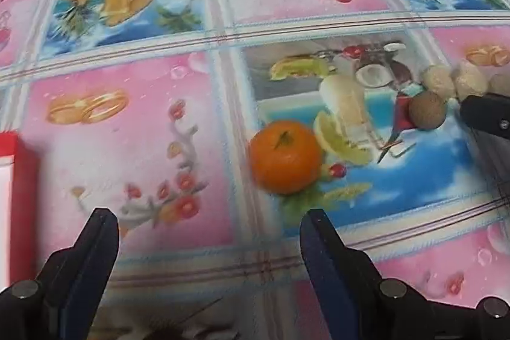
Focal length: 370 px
[request] A cursor meant for the brown round fruit at (x=425, y=109) was placed on the orange at (x=285, y=155) by mistake. Which direction, as seen in this photo, corrects it: left or right?
[reply] Right.
[request] If the arm picks up the brown round fruit at (x=425, y=109) and sets it down on the orange at (x=285, y=155), is its sideways motion in the image leftward?
[reply] Yes.
